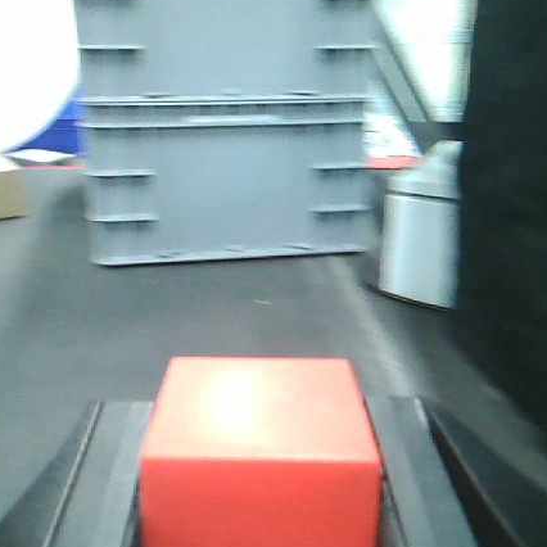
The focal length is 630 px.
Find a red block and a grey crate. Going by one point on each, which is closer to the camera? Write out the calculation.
Red block: pixel (261, 456), depth ≈ 8.9 cm
Grey crate: pixel (221, 180), depth ≈ 87.3 cm
Depths: 8.9 < 87.3
Closer: red block
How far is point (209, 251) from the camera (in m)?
0.909
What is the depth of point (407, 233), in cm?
72.8
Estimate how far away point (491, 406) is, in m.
0.586
